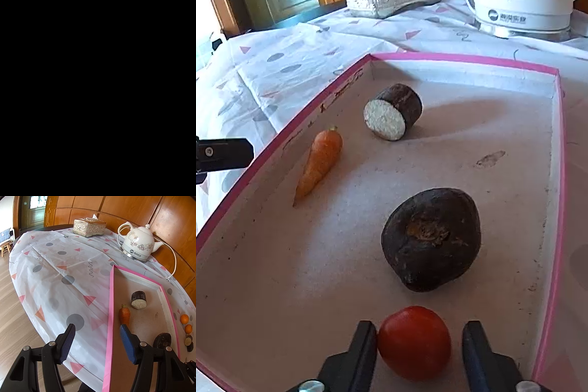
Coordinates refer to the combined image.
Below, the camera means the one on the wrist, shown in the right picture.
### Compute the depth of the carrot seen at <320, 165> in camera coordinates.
Approx. 20.7 cm.

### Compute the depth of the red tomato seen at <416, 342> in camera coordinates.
Approx. 10.2 cm.

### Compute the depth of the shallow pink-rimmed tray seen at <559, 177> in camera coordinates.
Approx. 14.6 cm.

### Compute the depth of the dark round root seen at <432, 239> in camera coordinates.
Approx. 13.2 cm.

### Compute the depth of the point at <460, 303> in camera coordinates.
Approx. 13.6 cm.

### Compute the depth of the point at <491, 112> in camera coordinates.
Approx. 23.8 cm.

